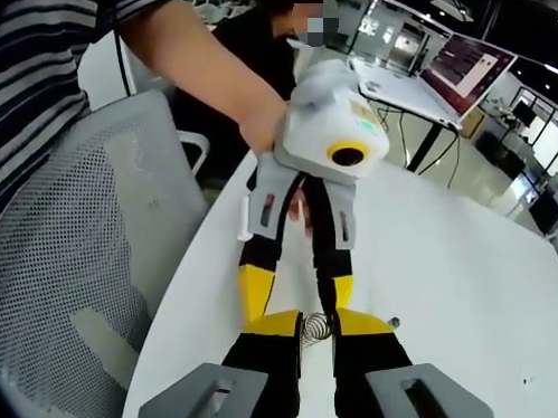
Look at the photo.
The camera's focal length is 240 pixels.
How much farther the spot at (367, 224) is than the spot at (334, 150) from the camera: twenty centimetres.
How much farther the spot at (218, 206) is than the spot at (329, 172) from the camera: fifteen centimetres.
How much farther the spot at (178, 246) is than the spot at (380, 336) from the camera: twenty-one centimetres.
